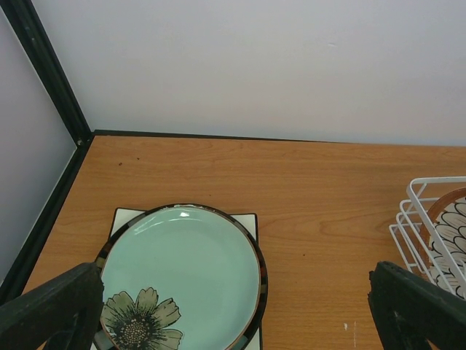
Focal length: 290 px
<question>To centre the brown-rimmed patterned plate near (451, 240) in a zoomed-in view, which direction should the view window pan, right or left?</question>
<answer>right</answer>
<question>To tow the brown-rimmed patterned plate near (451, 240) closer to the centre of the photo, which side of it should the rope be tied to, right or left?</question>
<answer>left</answer>
